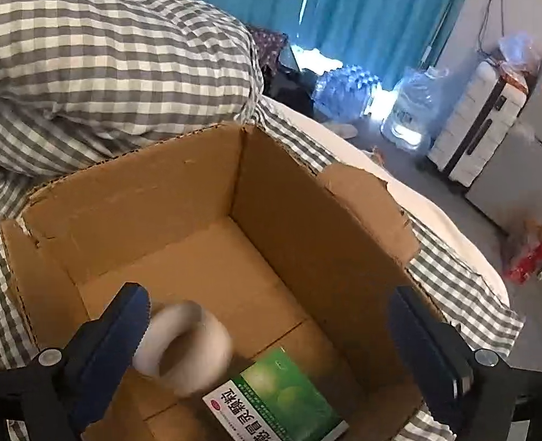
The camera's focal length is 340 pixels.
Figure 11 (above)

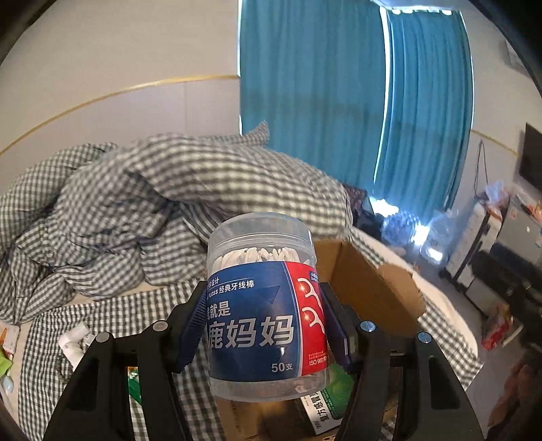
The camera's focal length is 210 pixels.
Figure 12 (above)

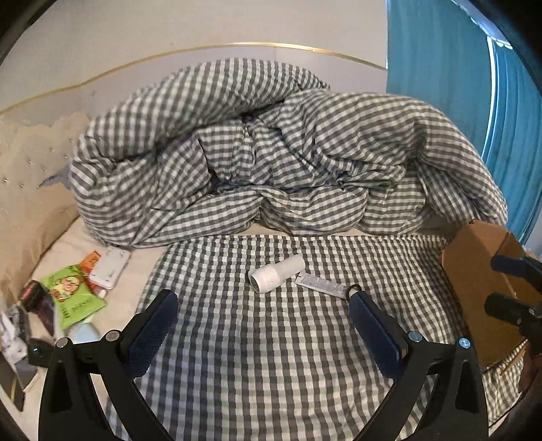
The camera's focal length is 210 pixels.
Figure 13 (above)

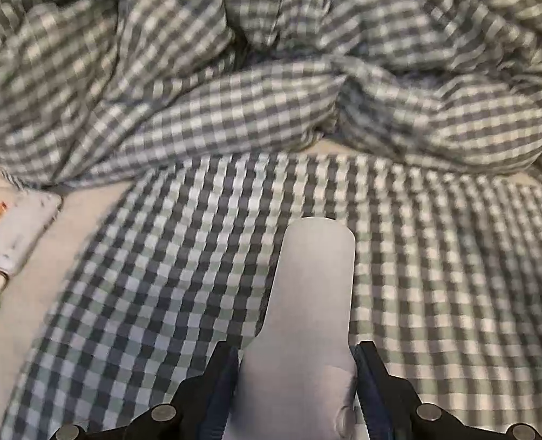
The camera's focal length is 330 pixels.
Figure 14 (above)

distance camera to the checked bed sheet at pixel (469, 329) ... 19.0cm
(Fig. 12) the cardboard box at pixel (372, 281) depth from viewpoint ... 30.1cm
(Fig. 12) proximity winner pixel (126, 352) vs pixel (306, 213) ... Pixel (126, 352)
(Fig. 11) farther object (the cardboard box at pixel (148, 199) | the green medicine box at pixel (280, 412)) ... The cardboard box
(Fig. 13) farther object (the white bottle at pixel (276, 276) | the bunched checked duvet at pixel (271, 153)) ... The bunched checked duvet
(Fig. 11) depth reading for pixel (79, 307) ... 29.7cm
